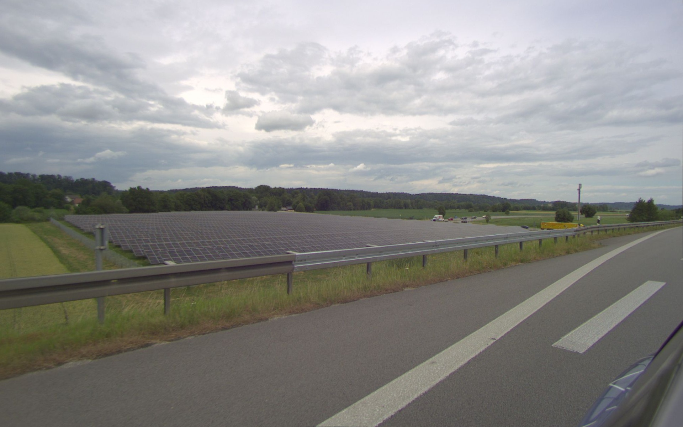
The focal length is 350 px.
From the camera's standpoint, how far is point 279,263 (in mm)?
61557

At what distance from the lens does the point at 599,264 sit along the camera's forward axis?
9847 mm

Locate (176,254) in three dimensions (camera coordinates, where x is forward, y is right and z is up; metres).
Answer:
(51.29, -23.22, -6.28)

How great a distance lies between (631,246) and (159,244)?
61.2m

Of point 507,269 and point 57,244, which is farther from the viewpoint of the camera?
point 57,244

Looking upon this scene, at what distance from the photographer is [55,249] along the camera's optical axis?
230ft

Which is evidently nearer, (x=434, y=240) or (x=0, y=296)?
(x=434, y=240)

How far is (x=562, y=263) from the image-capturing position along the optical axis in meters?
10.1

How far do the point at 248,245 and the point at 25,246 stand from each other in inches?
1958

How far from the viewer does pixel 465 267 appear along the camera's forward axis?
8.59 metres

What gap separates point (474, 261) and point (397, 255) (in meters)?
3.30

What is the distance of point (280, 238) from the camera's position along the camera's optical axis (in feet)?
241

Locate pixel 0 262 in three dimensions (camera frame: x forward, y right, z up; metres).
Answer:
(53.33, -50.78, -7.63)

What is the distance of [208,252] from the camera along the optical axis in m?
54.3

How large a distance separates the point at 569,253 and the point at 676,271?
341 cm

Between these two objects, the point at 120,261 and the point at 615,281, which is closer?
the point at 615,281

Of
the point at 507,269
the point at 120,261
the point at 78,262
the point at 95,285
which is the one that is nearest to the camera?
the point at 507,269

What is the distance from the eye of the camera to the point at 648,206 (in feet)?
241

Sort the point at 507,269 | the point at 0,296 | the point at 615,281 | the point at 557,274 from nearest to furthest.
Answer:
the point at 615,281
the point at 557,274
the point at 507,269
the point at 0,296

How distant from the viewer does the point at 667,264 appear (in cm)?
1008

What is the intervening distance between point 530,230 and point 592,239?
952 centimetres

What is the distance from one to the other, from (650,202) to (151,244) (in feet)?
319

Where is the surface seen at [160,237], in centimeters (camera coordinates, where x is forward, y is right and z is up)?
(6847, -3418, -529)
